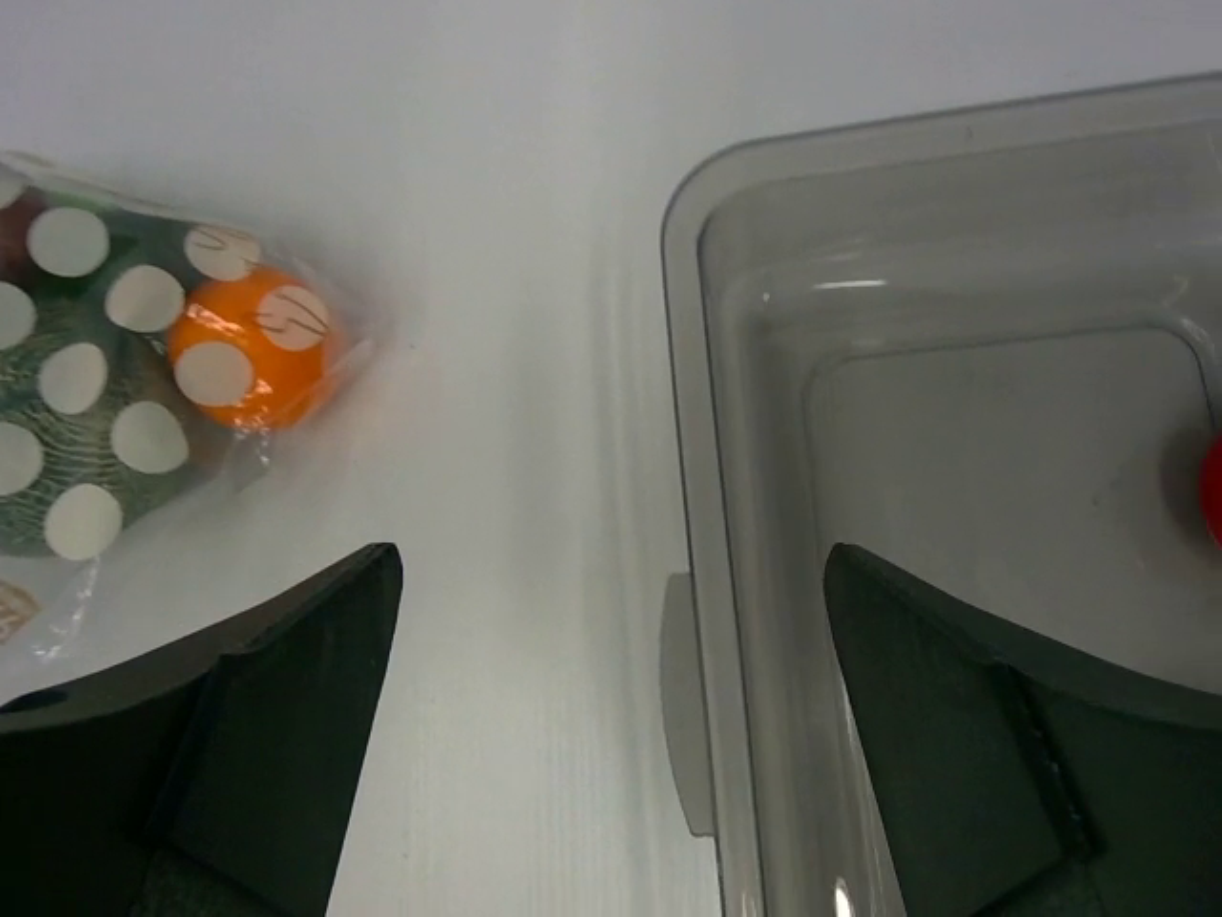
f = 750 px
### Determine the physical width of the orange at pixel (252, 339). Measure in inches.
2.7 in.

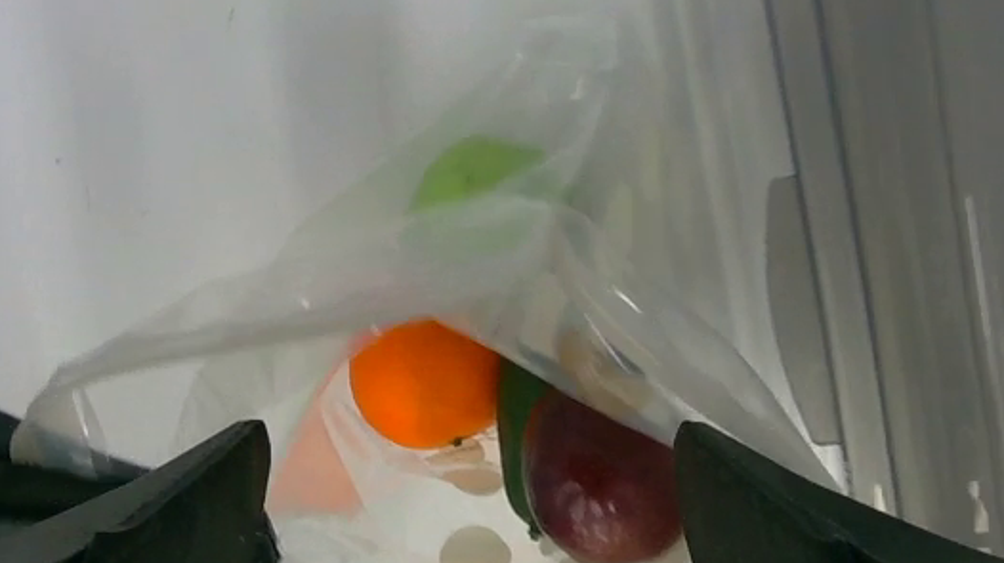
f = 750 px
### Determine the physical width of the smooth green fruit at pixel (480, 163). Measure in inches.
1.1 in.

